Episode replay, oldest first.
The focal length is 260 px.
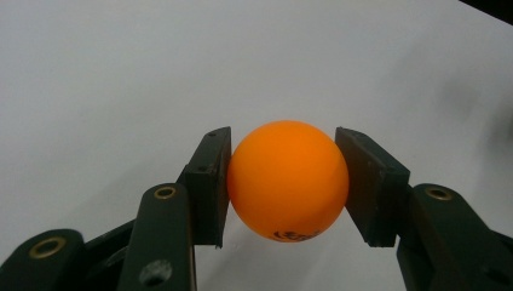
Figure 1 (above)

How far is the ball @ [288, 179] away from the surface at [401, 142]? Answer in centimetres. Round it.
15 centimetres

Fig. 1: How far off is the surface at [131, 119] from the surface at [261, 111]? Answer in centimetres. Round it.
9 centimetres

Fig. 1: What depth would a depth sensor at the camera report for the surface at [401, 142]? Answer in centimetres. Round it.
19 centimetres

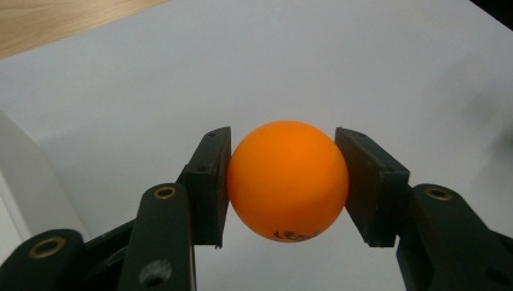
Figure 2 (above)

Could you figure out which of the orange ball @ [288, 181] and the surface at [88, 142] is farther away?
the surface at [88, 142]

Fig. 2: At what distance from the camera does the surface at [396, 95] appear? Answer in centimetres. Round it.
30 centimetres

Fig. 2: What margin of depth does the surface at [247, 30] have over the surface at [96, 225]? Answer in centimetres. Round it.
11 centimetres

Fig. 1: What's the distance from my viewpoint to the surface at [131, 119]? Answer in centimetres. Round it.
16 centimetres

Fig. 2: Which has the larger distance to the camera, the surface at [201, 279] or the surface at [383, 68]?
the surface at [383, 68]

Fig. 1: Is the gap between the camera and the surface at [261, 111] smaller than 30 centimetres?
yes

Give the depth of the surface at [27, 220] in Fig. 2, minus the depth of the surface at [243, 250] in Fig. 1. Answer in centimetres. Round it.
-4 centimetres

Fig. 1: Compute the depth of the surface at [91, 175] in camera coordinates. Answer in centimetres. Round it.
14 centimetres

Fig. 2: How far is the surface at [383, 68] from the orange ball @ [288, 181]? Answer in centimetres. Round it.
29 centimetres

